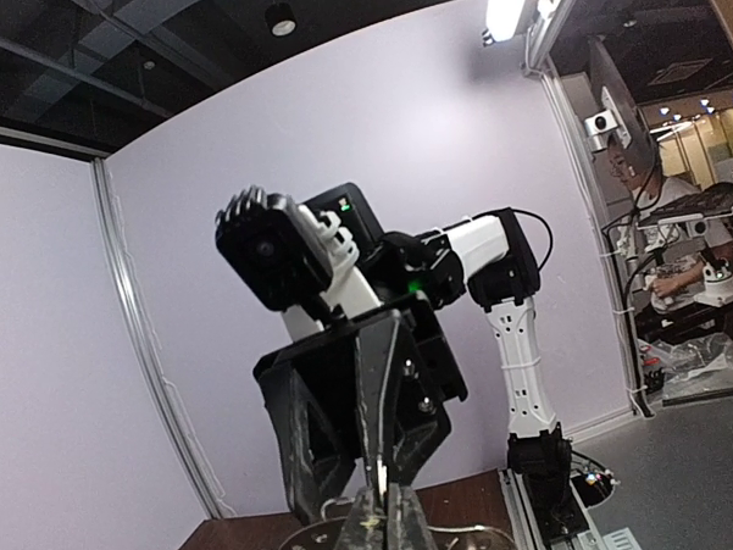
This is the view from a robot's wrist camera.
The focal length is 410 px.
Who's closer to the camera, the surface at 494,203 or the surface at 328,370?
surface at 328,370
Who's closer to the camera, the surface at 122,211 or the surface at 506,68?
surface at 506,68
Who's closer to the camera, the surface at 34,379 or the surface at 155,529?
surface at 34,379
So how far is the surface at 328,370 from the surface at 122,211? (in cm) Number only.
93.2
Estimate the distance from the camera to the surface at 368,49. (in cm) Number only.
75.7
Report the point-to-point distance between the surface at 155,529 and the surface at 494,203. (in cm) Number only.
97.6
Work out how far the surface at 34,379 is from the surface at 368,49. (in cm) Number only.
91.0
